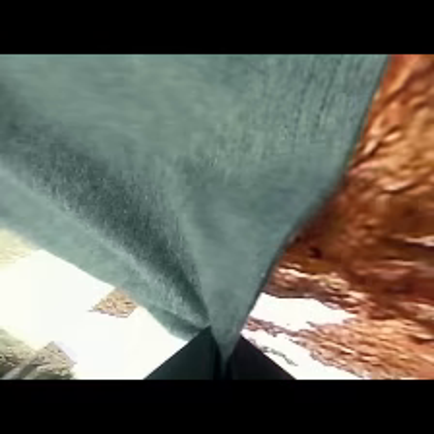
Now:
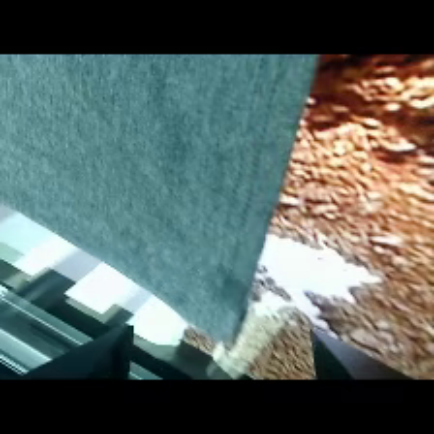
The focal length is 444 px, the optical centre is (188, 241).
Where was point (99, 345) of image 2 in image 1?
on the gripper
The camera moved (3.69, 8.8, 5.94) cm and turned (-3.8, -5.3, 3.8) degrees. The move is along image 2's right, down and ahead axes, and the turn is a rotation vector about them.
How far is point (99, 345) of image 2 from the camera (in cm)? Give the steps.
Match in image 1: it moves with the camera, so can't triangulate
Depth by eye ~ 17.2 cm
